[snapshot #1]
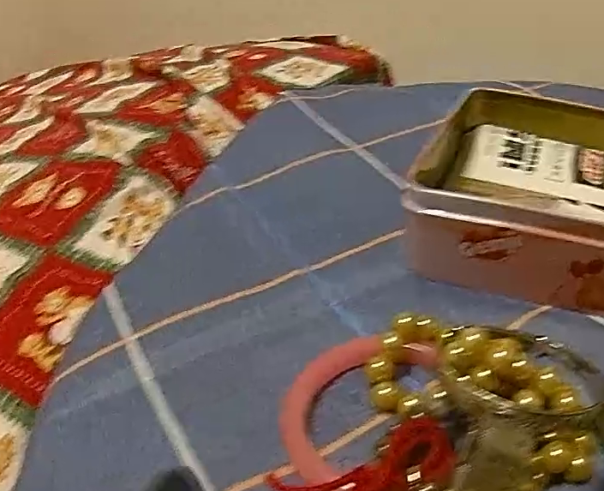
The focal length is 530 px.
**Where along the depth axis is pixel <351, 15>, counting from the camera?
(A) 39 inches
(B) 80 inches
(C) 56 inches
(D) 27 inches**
(C) 56 inches

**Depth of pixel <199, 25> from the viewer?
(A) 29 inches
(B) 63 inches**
(B) 63 inches

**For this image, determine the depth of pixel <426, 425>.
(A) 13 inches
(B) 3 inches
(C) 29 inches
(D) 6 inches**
(D) 6 inches

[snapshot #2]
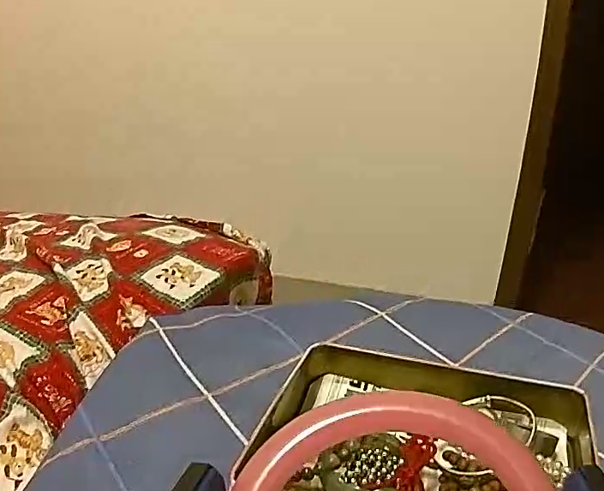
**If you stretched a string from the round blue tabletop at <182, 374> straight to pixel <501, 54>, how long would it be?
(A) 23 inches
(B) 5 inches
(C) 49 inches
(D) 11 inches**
(C) 49 inches

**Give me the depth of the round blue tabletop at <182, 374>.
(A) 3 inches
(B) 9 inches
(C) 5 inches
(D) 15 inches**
(D) 15 inches

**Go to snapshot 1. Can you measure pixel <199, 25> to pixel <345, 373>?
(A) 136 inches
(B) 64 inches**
(B) 64 inches

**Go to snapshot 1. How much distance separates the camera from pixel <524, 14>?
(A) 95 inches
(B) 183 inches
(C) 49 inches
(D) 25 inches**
(C) 49 inches

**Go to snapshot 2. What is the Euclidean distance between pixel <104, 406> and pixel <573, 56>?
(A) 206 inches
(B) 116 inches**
(B) 116 inches

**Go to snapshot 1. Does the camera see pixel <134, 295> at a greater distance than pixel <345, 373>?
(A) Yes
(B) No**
(A) Yes

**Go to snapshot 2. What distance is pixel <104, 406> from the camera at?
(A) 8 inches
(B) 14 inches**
(B) 14 inches

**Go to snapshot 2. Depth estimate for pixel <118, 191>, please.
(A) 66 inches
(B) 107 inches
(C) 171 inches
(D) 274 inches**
(A) 66 inches

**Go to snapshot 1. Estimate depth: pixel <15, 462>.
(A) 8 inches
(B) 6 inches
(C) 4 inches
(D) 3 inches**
(A) 8 inches

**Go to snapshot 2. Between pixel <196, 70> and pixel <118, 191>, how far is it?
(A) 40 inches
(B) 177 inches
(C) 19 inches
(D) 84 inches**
(C) 19 inches

